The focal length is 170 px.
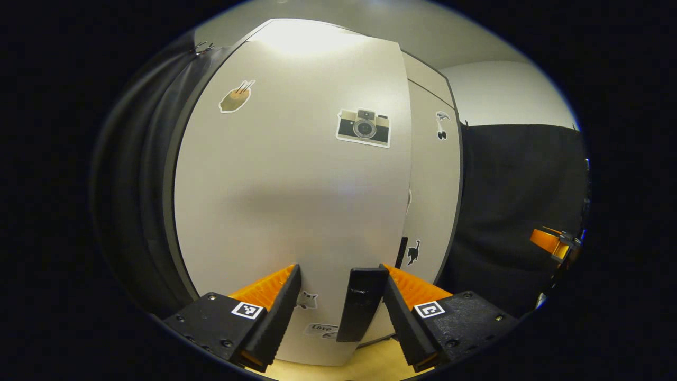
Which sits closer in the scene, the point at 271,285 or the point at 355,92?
the point at 271,285

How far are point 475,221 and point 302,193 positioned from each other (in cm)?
70.8

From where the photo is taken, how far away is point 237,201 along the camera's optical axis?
0.12 m

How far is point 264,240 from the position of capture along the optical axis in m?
0.13

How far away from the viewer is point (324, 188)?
136 mm

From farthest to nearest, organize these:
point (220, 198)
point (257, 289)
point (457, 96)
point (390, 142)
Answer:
point (457, 96) → point (390, 142) → point (220, 198) → point (257, 289)

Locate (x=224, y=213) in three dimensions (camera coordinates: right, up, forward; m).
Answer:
(-0.097, -0.019, 0.120)

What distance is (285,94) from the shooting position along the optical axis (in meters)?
0.13

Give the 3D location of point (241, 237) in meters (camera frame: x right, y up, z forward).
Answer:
(-0.082, -0.042, 0.123)

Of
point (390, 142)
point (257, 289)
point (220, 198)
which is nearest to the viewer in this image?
point (257, 289)

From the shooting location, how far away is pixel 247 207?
12.4cm

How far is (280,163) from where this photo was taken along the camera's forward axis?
5.07 inches

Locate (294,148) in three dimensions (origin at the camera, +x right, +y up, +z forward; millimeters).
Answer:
(-36, 42, 131)

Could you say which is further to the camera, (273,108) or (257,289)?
(273,108)

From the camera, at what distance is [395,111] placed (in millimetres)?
147

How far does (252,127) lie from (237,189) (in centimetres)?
6.1

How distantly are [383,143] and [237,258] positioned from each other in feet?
0.58

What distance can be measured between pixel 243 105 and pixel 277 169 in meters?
0.08

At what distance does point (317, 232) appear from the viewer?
0.14 m

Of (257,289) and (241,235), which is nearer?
(257,289)

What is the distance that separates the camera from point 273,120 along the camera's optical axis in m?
0.13

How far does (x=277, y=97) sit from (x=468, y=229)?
0.74m

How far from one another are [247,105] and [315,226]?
14.0 centimetres
